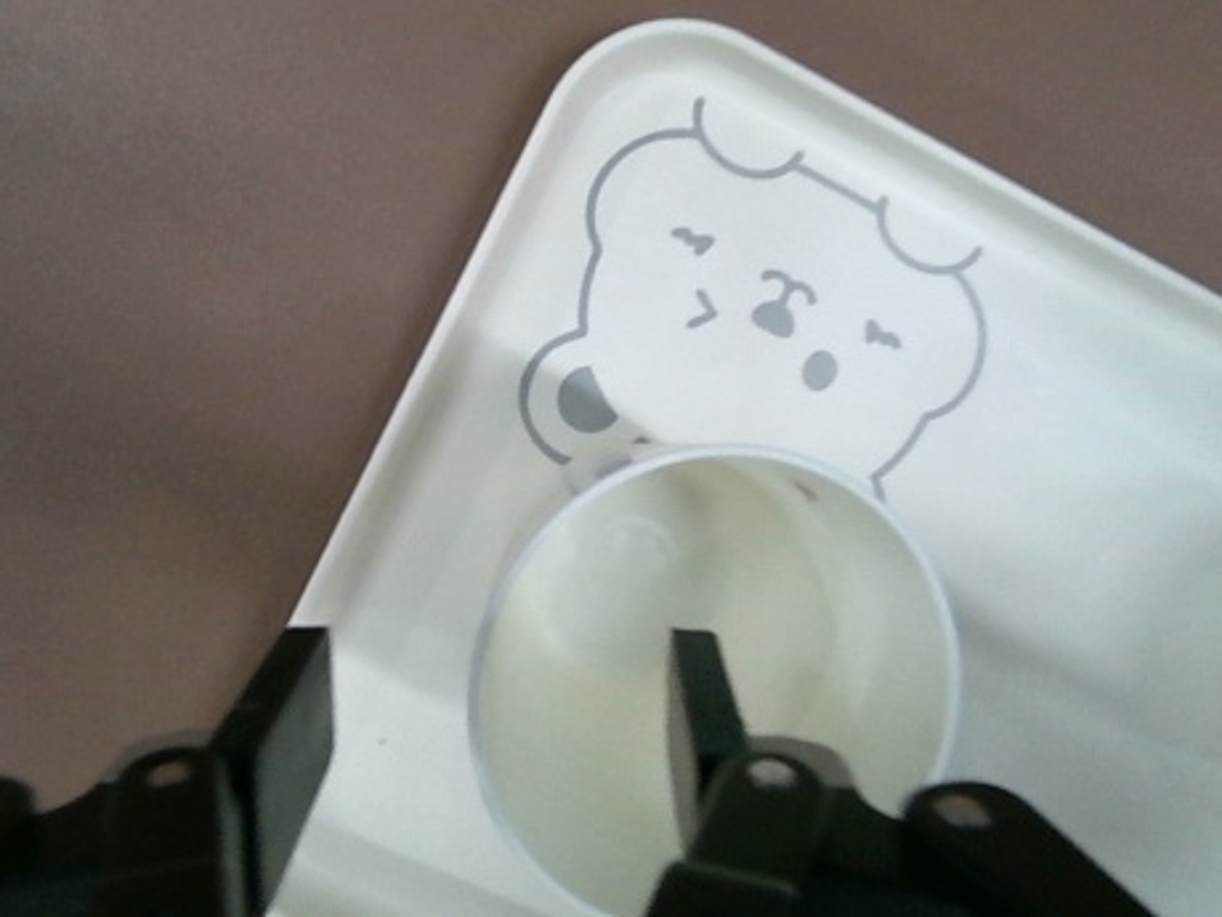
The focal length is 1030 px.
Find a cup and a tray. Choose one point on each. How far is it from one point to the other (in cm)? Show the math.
Cup: at (792, 596), depth ≈ 22.8 cm
Tray: at (460, 437), depth ≈ 22.9 cm
Difference across the image ≈ 8.2 cm
Depth difference = 22.9 − 22.8 = 0.1 cm
Straight-line distance = √(difference across the image² + depth difference²) = √(8.2² + 0.1²) = 8.2 cm
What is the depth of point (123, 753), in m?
0.226
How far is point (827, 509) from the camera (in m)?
0.217
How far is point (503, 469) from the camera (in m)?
0.230
